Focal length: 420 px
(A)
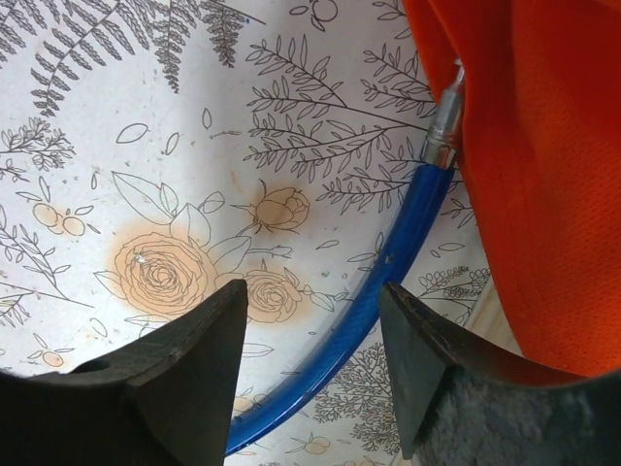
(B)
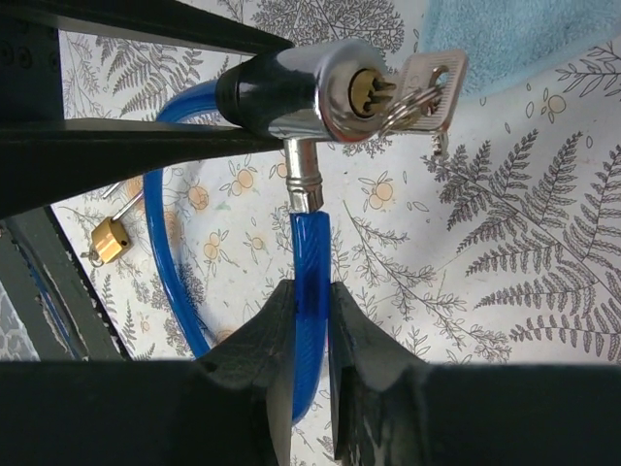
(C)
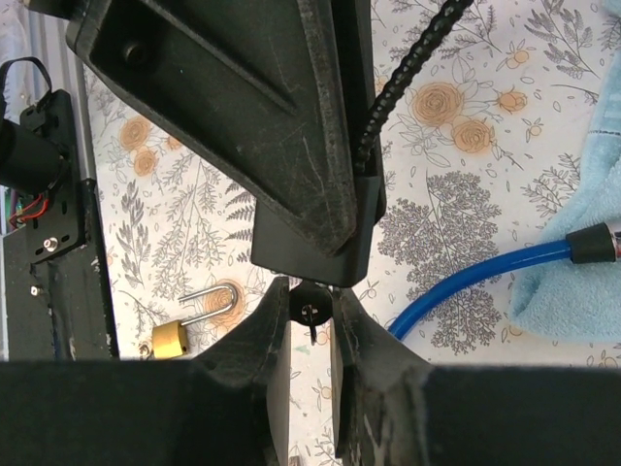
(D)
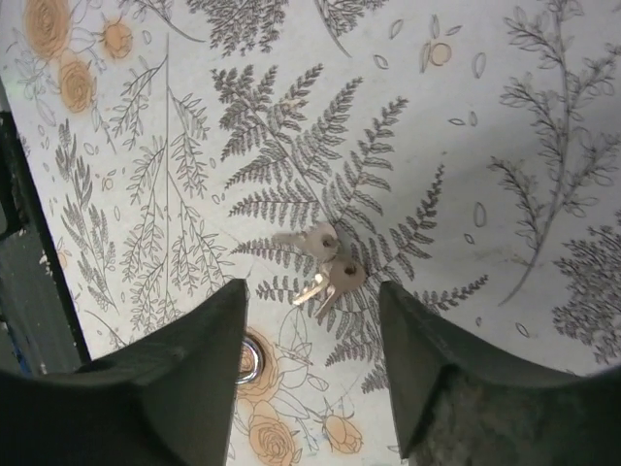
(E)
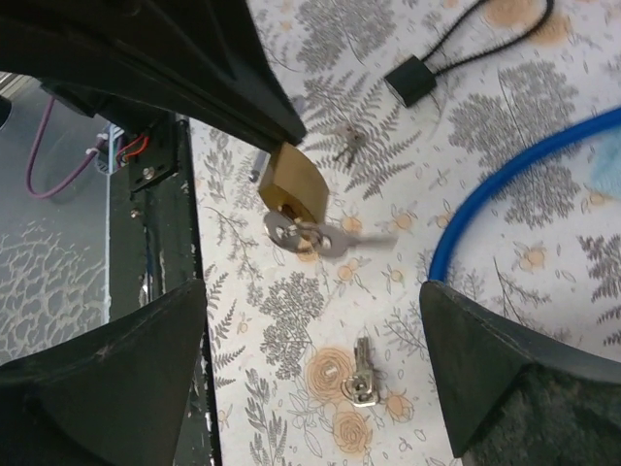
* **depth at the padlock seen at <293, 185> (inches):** 6.0
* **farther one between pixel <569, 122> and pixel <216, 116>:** pixel <569, 122>
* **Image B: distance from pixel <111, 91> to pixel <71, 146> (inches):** 10.2
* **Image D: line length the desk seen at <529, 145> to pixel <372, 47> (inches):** 2.6
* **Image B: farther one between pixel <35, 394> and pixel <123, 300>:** pixel <123, 300>
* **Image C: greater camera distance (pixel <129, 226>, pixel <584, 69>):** pixel <129, 226>
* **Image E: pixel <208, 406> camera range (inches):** 13.9
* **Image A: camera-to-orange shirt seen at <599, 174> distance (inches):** 3.5
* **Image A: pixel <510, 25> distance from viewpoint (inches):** 4.1
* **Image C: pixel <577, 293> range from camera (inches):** 9.9
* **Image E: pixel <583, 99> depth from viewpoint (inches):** 11.3
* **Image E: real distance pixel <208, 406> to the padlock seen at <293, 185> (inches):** 10.7
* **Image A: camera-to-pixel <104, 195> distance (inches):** 5.9
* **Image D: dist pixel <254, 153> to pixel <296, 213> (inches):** 1.3
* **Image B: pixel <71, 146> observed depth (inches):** 3.9
